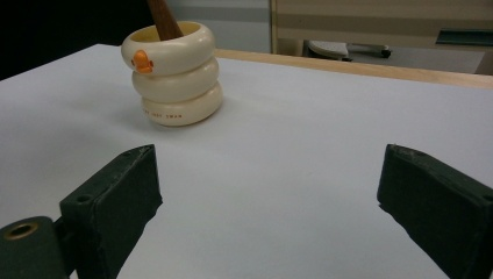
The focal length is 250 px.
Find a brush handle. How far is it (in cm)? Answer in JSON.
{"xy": [166, 26], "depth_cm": 27.4}
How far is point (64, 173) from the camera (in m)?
0.255
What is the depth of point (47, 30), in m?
0.862
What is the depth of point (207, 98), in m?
0.297
